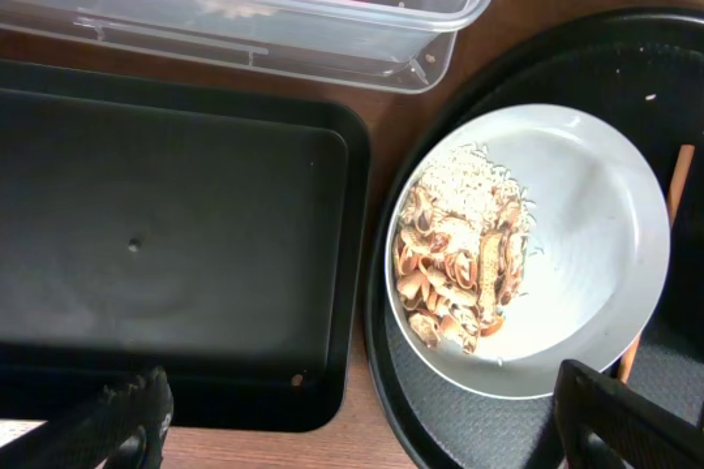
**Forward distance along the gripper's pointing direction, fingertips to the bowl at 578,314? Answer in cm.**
16.6 cm

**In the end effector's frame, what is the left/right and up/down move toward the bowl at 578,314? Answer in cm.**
right 14.6 cm / down 10.4 cm

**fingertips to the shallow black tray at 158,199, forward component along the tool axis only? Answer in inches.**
6.6 in

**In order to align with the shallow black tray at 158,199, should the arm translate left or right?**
left

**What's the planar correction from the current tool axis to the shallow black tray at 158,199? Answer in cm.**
left 12.5 cm / down 2.0 cm

